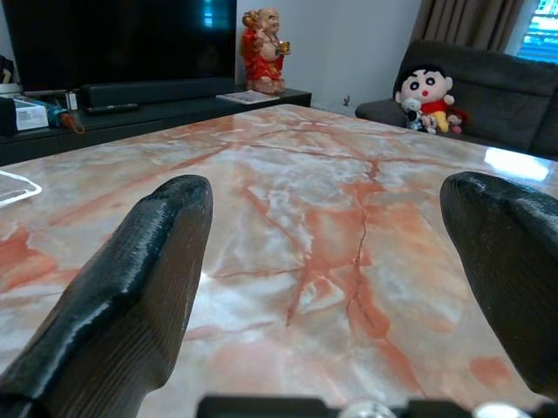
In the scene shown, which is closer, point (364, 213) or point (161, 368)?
point (161, 368)

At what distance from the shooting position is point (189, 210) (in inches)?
3.09

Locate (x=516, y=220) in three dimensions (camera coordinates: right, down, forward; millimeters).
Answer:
(47, 4, 70)

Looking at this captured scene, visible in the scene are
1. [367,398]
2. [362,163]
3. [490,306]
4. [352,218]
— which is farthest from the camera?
[362,163]

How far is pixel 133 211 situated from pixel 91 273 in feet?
0.050

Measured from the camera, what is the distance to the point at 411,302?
0.259 meters

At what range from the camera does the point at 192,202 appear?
0.266 ft

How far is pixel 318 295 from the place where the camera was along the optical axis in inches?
10.12

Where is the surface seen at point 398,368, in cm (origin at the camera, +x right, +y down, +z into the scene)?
(7.1, 9.8, 20.6)

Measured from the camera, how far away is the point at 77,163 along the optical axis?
43.7 centimetres

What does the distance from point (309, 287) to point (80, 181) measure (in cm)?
28.9

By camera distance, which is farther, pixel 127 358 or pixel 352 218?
pixel 352 218

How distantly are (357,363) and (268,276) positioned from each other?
0.092 metres

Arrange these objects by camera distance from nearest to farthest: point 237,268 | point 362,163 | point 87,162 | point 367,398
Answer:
point 367,398
point 237,268
point 87,162
point 362,163

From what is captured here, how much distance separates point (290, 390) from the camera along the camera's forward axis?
0.616 ft

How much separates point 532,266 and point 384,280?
8.68 inches

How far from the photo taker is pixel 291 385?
0.625 ft

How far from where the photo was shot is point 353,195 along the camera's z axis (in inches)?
16.56

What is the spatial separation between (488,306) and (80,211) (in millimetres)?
346

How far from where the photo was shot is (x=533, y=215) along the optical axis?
0.223 feet

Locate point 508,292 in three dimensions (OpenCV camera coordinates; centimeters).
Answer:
(4.9, 1.9, 7.4)

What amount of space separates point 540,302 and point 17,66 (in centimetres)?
138.4

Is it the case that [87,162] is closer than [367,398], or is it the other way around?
[367,398]
